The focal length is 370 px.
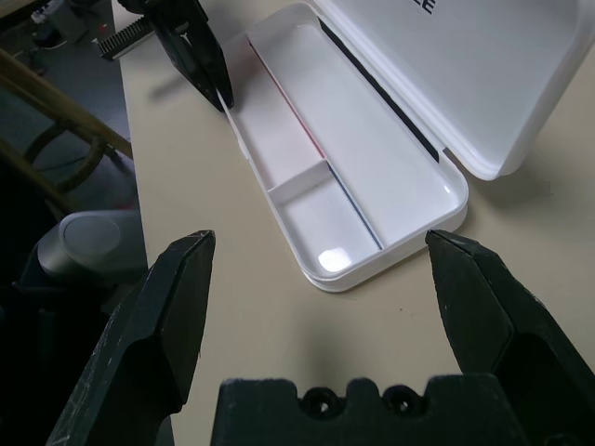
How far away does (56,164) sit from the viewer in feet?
4.87

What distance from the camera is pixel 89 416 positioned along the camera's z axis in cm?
6.1

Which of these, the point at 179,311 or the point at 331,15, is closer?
the point at 179,311

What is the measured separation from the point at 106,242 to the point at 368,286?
0.33 m

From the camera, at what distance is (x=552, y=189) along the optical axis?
166 millimetres

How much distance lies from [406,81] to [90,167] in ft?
3.70

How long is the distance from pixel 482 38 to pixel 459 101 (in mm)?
29

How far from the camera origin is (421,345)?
150 millimetres

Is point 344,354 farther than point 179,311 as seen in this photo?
Yes

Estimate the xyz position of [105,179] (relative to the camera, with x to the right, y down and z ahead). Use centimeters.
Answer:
(-72.5, -16.3, 141.7)

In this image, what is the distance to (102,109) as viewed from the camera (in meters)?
1.57

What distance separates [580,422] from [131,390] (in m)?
0.08

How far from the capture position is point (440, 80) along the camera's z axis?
0.17m

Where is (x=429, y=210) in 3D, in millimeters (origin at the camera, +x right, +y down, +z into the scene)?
(64, -5, 170)

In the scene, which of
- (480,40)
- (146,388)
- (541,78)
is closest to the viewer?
(146,388)

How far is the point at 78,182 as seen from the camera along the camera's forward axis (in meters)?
1.10

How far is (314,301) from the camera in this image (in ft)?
0.56

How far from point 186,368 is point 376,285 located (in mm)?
101

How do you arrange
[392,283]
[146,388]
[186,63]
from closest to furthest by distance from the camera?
[146,388], [392,283], [186,63]

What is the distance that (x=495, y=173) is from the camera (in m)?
0.15

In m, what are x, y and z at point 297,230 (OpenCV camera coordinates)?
(0.002, 0.005, 0.190)

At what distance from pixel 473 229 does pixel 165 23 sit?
0.759ft

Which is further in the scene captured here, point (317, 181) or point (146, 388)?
point (317, 181)
